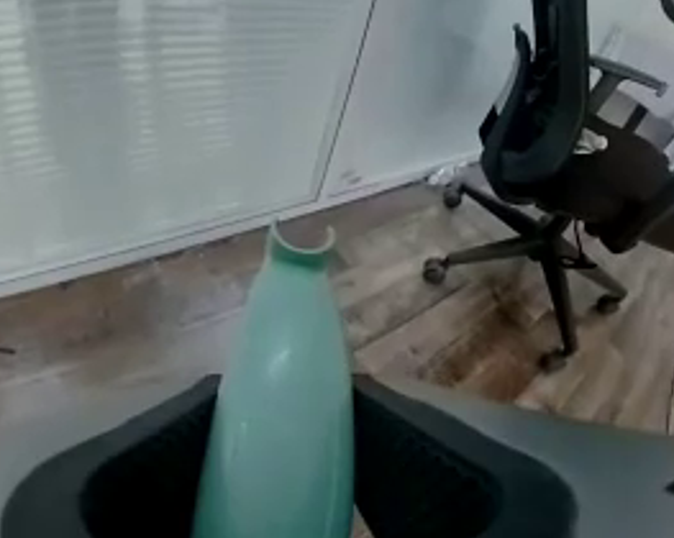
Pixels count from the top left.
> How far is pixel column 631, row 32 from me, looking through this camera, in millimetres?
1661 mm
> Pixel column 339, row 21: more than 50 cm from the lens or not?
yep
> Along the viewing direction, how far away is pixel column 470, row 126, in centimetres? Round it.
140 cm
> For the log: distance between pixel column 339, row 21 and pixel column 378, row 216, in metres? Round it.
0.61 m
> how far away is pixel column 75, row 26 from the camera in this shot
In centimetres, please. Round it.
43 cm
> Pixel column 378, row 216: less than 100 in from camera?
yep
